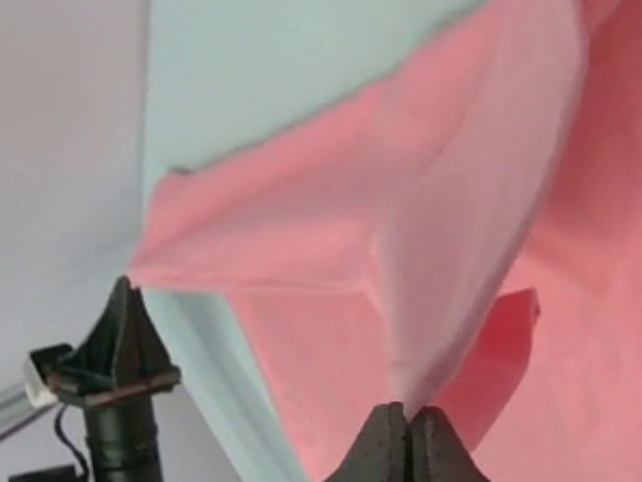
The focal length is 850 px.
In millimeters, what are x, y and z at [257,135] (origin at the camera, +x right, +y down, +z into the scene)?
(-42, -71, 556)

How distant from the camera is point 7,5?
1.743ft

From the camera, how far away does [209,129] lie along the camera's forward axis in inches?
24.39

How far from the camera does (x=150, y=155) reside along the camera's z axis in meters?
0.751

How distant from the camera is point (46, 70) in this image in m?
0.605

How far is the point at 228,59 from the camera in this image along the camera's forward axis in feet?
1.793

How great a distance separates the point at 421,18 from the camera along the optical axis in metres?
0.366

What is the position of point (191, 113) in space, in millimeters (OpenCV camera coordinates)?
(-96, -97, 635)

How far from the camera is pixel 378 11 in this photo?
1.287ft

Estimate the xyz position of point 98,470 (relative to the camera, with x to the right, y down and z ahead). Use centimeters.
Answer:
(-18.7, 19.2, 70.8)

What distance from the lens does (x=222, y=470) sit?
1041 mm

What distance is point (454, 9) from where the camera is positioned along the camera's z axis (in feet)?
1.131
